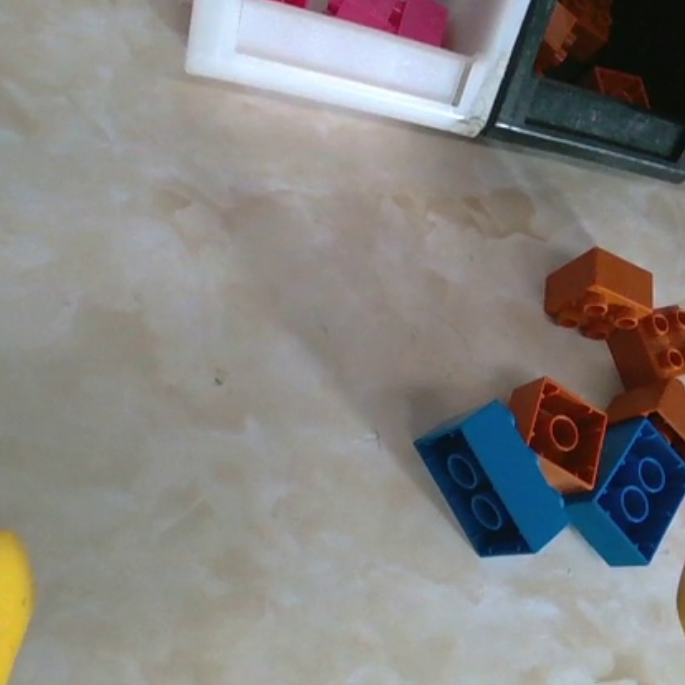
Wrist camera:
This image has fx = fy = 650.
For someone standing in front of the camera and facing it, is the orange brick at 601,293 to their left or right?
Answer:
Left.
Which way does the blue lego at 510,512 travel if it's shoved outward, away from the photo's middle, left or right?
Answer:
Right.
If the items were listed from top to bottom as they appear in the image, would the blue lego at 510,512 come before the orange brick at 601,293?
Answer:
No.
